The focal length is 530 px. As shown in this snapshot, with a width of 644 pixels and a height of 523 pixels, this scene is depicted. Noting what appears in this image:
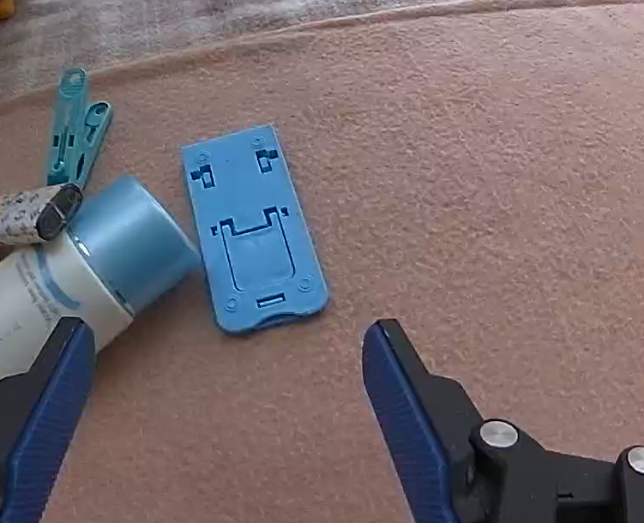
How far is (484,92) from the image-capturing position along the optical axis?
8.43 inches

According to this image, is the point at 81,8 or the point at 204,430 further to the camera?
the point at 81,8

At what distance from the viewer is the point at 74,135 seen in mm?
188

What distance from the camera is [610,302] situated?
6.67 inches

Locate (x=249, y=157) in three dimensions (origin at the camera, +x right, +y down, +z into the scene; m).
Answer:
(-0.027, -0.038, 0.192)

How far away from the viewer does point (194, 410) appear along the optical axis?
0.515ft

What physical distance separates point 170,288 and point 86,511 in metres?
0.078

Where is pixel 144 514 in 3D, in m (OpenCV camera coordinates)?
(-0.050, 0.079, 0.141)

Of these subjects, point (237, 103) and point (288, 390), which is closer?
point (288, 390)

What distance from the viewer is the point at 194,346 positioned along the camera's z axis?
0.167m

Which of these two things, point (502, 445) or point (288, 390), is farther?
point (288, 390)

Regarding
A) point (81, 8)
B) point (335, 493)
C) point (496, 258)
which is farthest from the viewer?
point (81, 8)

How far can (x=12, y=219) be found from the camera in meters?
0.149

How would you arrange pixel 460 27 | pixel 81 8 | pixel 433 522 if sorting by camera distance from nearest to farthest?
pixel 433 522 → pixel 460 27 → pixel 81 8

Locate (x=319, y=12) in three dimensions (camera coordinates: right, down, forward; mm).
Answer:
(2, -123, 244)

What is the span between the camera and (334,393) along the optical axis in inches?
6.29

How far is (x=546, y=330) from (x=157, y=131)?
0.170m

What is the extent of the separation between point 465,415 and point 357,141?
135 millimetres

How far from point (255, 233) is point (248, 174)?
24 millimetres

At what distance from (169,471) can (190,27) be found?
20.8cm

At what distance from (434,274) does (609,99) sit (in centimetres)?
12.8

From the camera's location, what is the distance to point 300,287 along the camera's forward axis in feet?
0.559

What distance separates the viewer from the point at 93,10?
25.5cm
